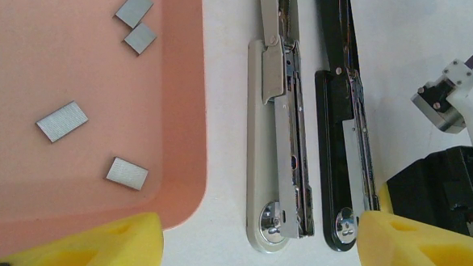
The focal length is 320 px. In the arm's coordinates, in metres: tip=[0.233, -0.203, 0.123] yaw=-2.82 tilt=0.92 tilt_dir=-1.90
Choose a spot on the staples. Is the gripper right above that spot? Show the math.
Staples: at (61, 121)
Going straight down, the gripper lands at: (169, 214)
Error right in the picture ≈ -0.045 m
Error up in the picture ≈ 0.043 m
Picture right, in the arm's axes = (cos(yaw), sin(yaw)) = (cos(-2.82), sin(-2.82)) = (-0.949, -0.316)
Picture up, in the arm's axes = (-sin(yaw), cos(yaw)) = (0.316, -0.949)
Move = error right × picture right + error up × picture up = -0.045 × (-0.949, -0.316) + 0.043 × (0.316, -0.949) = (0.056, -0.027) m
New position = tip + move = (0.233, -0.203) + (0.056, -0.027) = (0.289, -0.230) m
Distance to move = √(0.056² + (-0.027)²) = 0.062 m
Lined up (within 0.02 m)? 0.062 ≥ 0.02, so no
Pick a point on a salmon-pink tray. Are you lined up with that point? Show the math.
Salmon-pink tray: at (186, 78)
Going straight down, the gripper lands at: (169, 214)
Error right in the picture ≈ 0.010 m
Error up in the picture ≈ 0.071 m
Picture right, in the arm's axes = (cos(yaw), sin(yaw)) = (cos(-2.82), sin(-2.82)) = (-0.949, -0.316)
Picture up, in the arm's axes = (-sin(yaw), cos(yaw)) = (0.316, -0.949)
Move = error right × picture right + error up × picture up = 0.010 × (-0.949, -0.316) + 0.071 × (0.316, -0.949) = (0.013, -0.071) m
New position = tip + move = (0.233, -0.203) + (0.013, -0.071) = (0.246, -0.274) m
Distance to move = √(0.013² + (-0.071)²) = 0.072 m
Lined up (within 0.02 m)? 0.072 ≥ 0.02, so no
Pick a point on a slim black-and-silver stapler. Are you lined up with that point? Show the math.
Slim black-and-silver stapler: at (336, 110)
Going straight down, the gripper lands at: (169, 214)
Error right in the picture ≈ 0.155 m
Error up in the picture ≈ 0.075 m
Picture right, in the arm's axes = (cos(yaw), sin(yaw)) = (cos(-2.82), sin(-2.82)) = (-0.949, -0.316)
Picture up, in the arm's axes = (-sin(yaw), cos(yaw)) = (0.316, -0.949)
Move = error right × picture right + error up × picture up = 0.155 × (-0.949, -0.316) + 0.075 × (0.316, -0.949) = (-0.123, -0.120) m
New position = tip + move = (0.233, -0.203) + (-0.123, -0.120) = (0.110, -0.323) m
Distance to move = √((-0.123)² + (-0.120)²) = 0.172 m
Lined up (within 0.02 m)? 0.172 ≥ 0.02, so no
